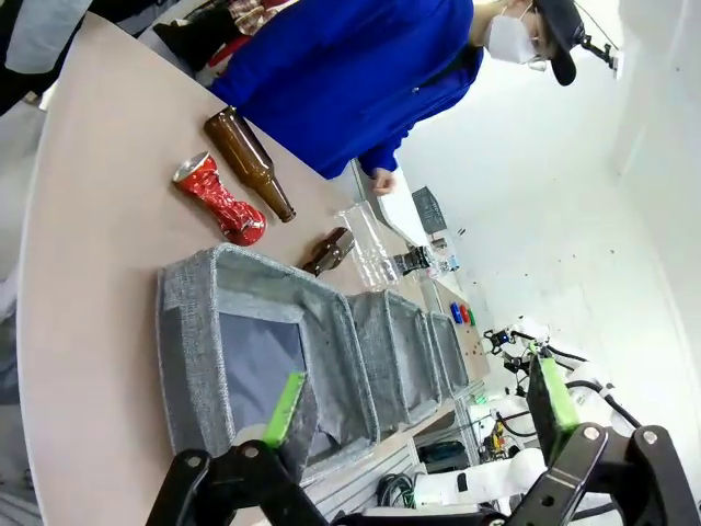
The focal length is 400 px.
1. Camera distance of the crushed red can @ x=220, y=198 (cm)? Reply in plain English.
The estimated depth of the crushed red can @ x=220, y=198 from the camera is 43.9 centimetres.
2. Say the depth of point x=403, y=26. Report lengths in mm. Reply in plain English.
Along the camera's viewing axis, point x=403, y=26 is 639 millimetres out.
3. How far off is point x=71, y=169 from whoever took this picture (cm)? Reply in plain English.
Measured from the camera, point x=71, y=169 is 29.8 centimetres away.
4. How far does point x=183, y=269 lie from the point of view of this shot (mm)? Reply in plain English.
The z-distance from the camera to point x=183, y=269 is 321 millimetres.
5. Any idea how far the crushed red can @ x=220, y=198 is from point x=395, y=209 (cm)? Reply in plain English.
A straight line from the crushed red can @ x=220, y=198 to point x=395, y=209 would be 114.9 centimetres long.
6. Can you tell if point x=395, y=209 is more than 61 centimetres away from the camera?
Yes
